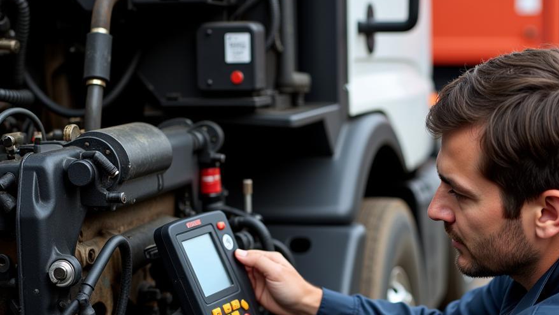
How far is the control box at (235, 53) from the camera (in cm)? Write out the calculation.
Opposite edges: (231, 21), (231, 92)
True size ≈ 15.8 cm
Apparent size = 92 - 21 = 71 px
Focal length ≈ 1030 px
Depth = focal length · true size / apparent size = 1030 · 15.8 / 71 = 229.2 cm
